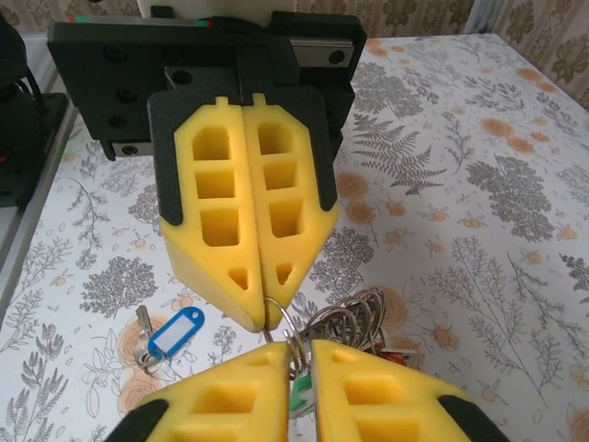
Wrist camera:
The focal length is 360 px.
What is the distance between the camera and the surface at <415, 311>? 12.0 inches
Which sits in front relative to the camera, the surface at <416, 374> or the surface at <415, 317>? the surface at <416, 374>
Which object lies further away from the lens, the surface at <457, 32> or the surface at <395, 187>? the surface at <457, 32>
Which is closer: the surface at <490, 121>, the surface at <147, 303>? the surface at <147, 303>
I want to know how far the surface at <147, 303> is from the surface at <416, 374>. 10.9 inches
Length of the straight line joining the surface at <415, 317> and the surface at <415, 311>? 0.2 inches
